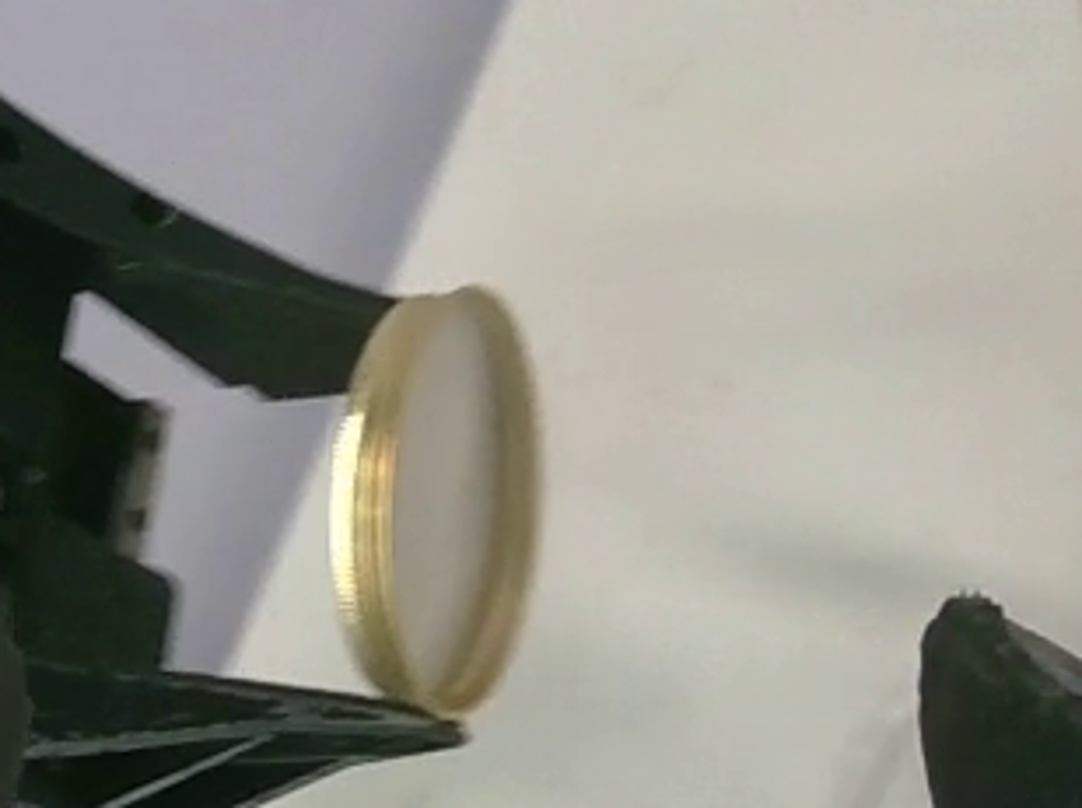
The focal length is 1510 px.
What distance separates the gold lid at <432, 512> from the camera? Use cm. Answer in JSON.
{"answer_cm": 28}
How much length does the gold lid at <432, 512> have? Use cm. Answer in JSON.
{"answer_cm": 8}
